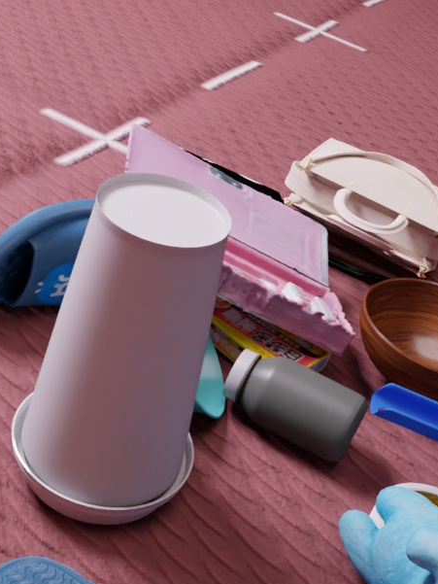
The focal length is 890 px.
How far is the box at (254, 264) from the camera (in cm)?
79.9
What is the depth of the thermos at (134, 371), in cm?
58.9
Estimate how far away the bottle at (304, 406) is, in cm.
72.0
